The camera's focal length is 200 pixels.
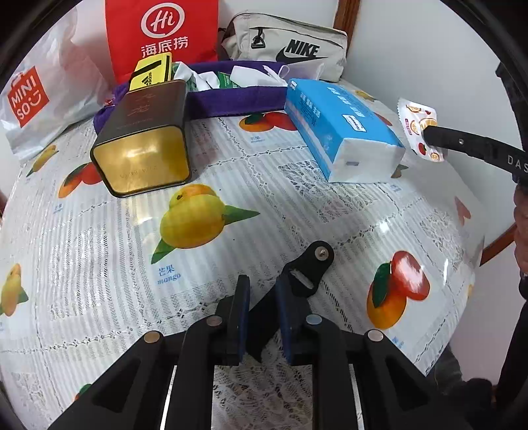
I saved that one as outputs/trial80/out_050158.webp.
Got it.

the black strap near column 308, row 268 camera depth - 5.4 inches.
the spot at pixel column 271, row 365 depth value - 4.0 inches.
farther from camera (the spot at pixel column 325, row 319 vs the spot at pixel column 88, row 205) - The spot at pixel column 88, row 205.
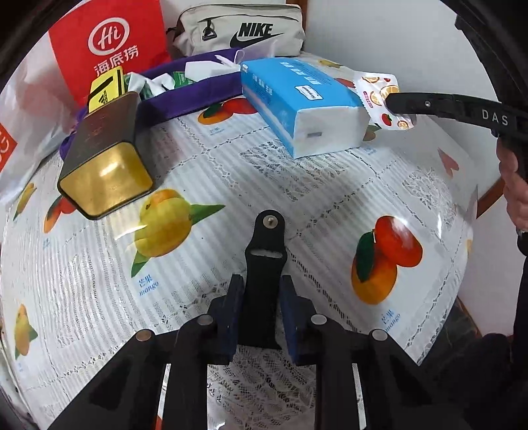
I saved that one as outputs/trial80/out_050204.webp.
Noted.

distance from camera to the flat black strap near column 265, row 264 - 5.1 inches.
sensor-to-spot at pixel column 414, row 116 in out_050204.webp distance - 4.7 inches.
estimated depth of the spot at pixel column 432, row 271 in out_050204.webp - 5.0 inches.
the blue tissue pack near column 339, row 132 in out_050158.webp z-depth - 5.8 inches.
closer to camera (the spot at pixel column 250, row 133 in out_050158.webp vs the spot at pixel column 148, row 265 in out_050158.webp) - The spot at pixel column 148, row 265 in out_050158.webp.
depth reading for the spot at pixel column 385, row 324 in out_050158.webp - 4.7 inches.
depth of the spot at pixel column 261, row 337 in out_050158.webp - 4.4 inches.
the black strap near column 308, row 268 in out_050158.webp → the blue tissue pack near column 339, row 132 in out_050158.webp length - 4.5 inches.
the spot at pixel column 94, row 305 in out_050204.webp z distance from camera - 4.3 inches.
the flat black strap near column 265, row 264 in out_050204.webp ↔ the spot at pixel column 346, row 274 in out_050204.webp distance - 2.3 inches.
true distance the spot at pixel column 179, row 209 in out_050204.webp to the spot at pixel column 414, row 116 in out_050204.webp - 8.7 inches.
